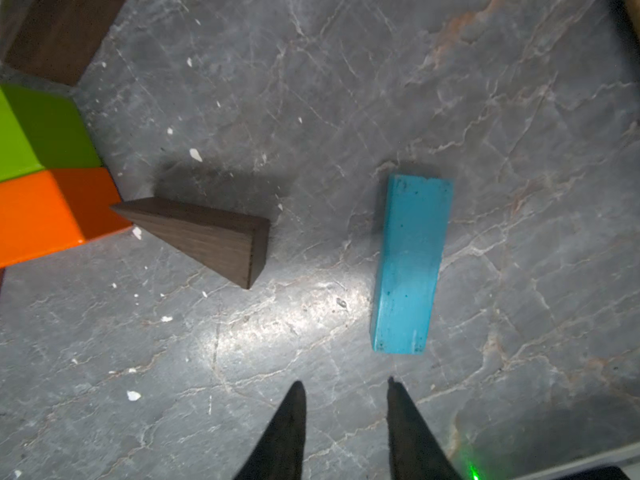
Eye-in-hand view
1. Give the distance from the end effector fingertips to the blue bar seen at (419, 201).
8 centimetres
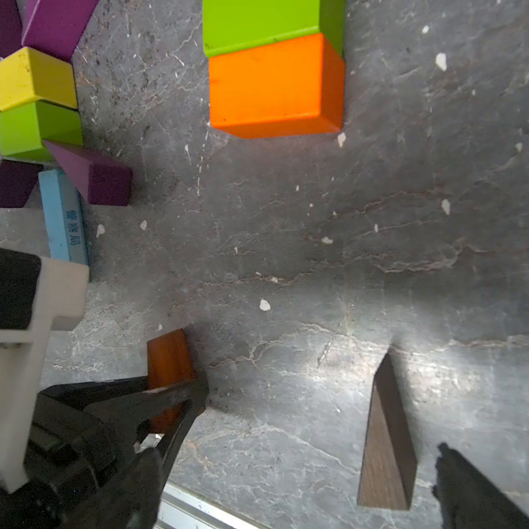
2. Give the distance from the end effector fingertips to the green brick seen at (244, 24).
17 centimetres
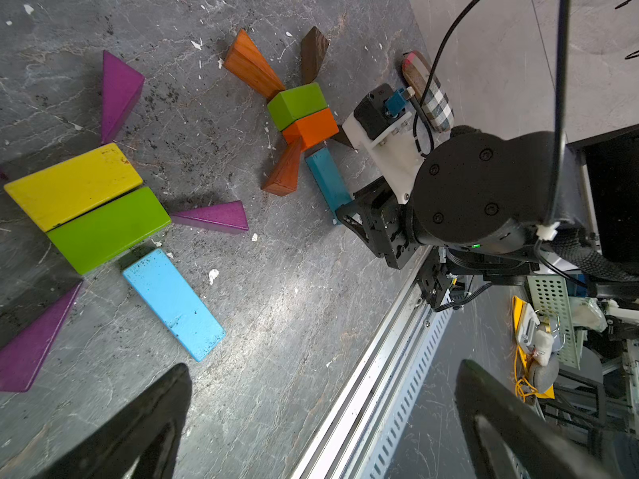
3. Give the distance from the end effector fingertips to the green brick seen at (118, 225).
17 centimetres
